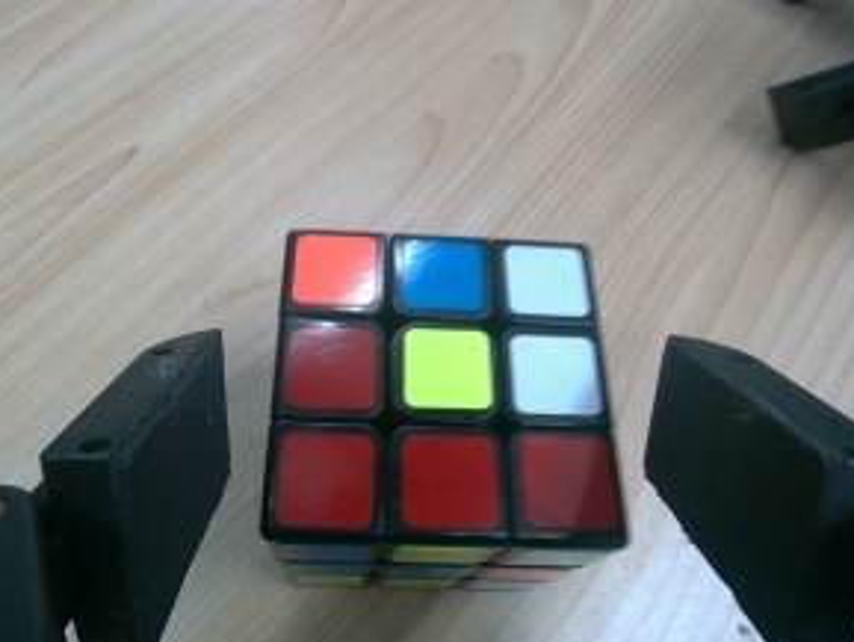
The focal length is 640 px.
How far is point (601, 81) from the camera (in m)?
0.220
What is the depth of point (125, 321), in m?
0.170
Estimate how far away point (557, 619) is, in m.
0.144
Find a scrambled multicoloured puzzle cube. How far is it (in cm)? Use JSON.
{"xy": [444, 486], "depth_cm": 9.8}
